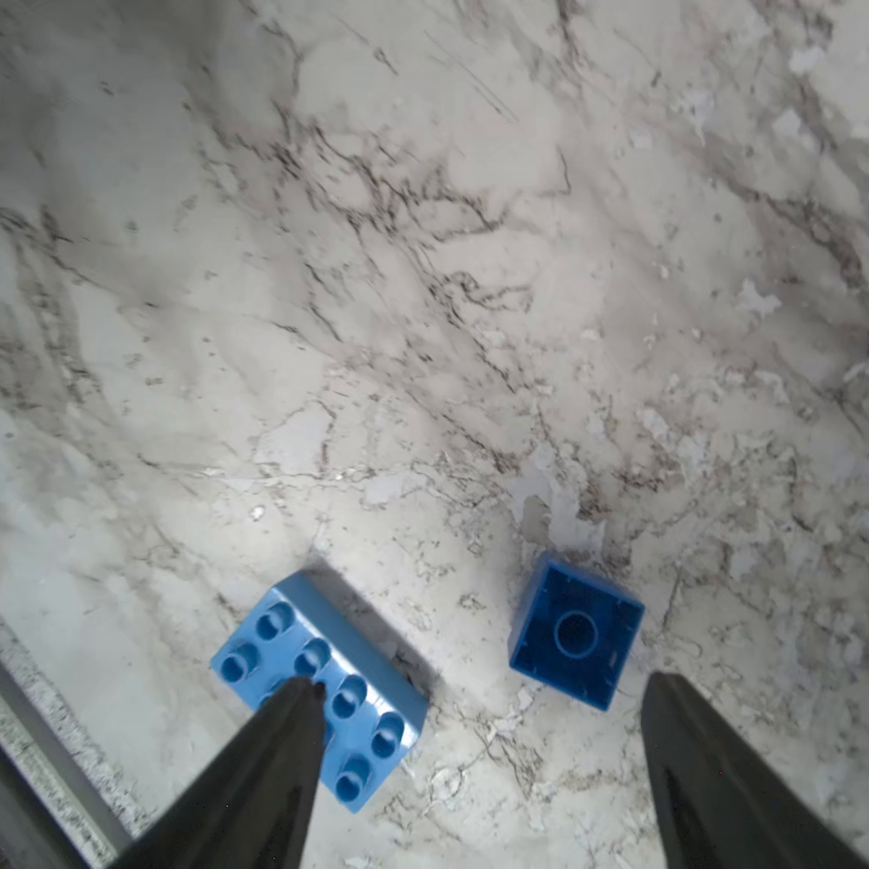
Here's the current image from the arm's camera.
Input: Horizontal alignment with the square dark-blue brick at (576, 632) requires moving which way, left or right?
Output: right
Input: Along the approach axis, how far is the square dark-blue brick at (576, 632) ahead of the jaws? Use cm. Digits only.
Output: 4.6
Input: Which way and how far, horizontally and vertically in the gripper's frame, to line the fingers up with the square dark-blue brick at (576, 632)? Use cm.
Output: 3.2 right and 3.0 down
